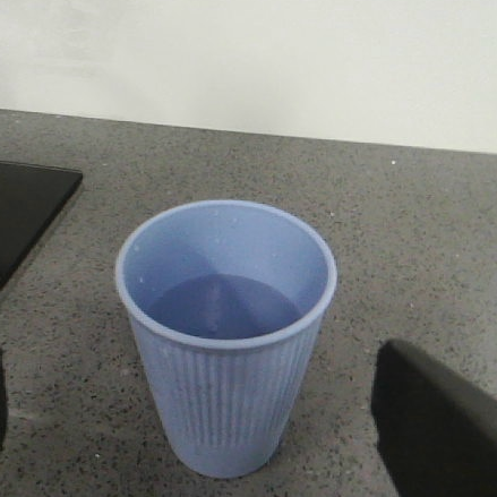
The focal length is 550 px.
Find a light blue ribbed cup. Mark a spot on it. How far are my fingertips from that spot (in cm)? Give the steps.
Where the fingertips would meet: at (197, 384), depth ≈ 11.7 cm
Light blue ribbed cup: at (224, 393), depth ≈ 19.5 cm
Forward = object depth − fingertip depth = 19.5 − 11.7 = 7.8 cm
Right of the fingertips ≈ 1.0 cm
Down from the fingertips ≈ 2.4 cm
Straight-line distance = √(forward² + right² + down²) = √(7.8² + 1.0² + 2.4²) = 8.2 cm
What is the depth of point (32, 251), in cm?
38.3
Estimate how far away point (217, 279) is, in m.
0.251
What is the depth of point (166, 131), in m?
0.508
